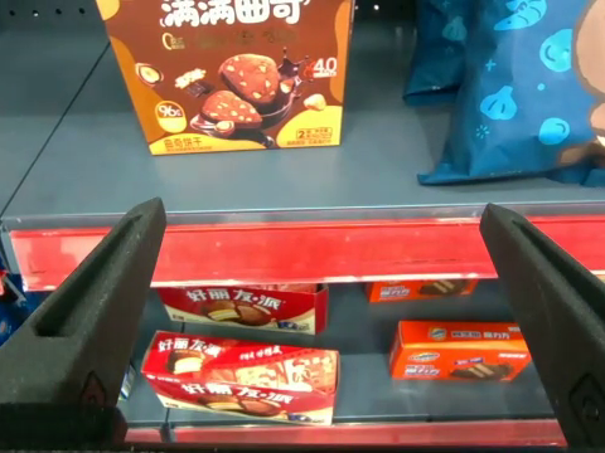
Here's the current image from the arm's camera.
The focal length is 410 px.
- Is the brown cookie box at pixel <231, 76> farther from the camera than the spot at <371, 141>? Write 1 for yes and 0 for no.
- 0
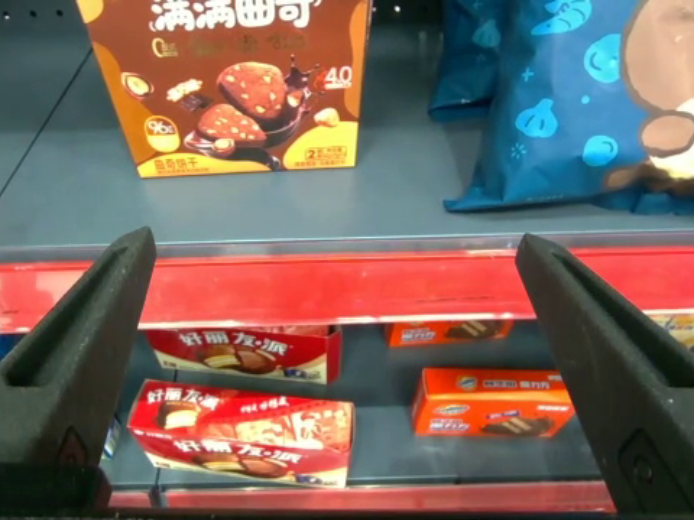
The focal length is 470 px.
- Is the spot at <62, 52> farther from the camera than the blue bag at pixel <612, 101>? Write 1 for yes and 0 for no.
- 1
